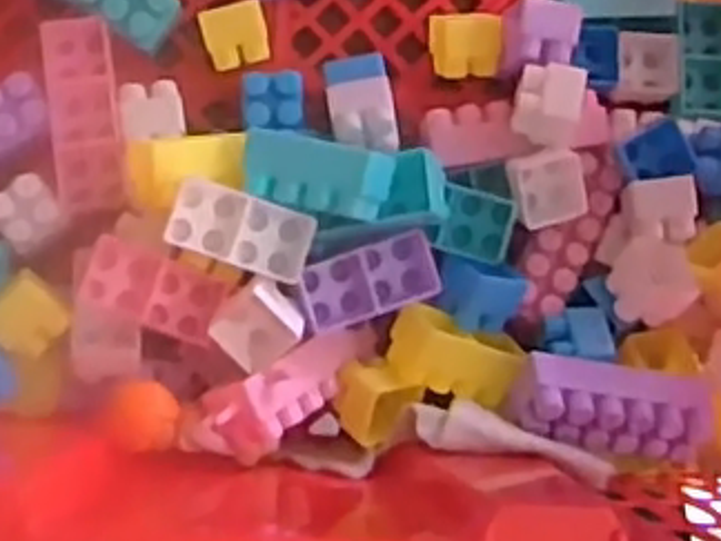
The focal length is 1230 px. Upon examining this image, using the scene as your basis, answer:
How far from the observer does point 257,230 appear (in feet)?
1.390

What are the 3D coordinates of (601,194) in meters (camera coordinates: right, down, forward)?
(0.093, -0.029, 0.474)

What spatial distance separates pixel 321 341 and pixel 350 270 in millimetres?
27

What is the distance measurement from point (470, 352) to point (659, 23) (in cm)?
15.7

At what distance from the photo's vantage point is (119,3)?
45.8 centimetres

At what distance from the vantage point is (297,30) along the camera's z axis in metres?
0.487

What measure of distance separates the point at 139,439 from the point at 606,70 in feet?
0.752

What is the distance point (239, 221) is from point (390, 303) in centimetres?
6.3

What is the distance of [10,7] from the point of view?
0.479 m

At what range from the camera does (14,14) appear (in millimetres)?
479

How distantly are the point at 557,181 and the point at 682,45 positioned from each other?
0.080 metres

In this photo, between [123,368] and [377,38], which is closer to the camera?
[123,368]

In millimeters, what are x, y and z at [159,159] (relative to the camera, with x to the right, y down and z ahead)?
(-68, -37, 417)

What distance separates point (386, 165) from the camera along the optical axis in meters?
0.417

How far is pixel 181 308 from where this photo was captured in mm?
436

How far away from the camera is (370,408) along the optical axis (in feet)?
1.417

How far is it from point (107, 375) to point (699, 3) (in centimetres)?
27.2

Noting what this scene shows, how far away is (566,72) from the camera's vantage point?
0.446 meters

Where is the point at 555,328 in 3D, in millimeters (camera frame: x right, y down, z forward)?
(71, 21, 449)
